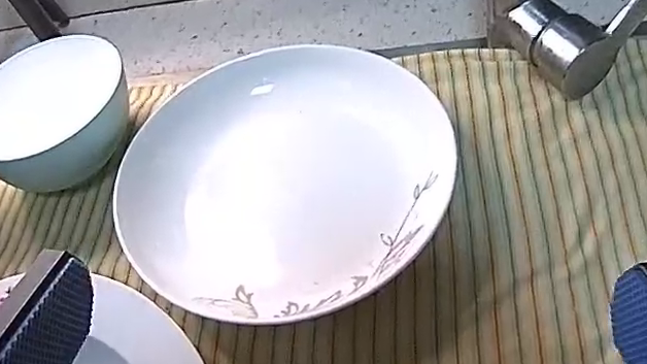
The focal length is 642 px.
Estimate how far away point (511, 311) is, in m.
0.277
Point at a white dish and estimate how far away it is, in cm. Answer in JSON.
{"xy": [286, 177], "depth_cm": 35.2}
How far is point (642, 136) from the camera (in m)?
0.330
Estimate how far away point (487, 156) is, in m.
0.340
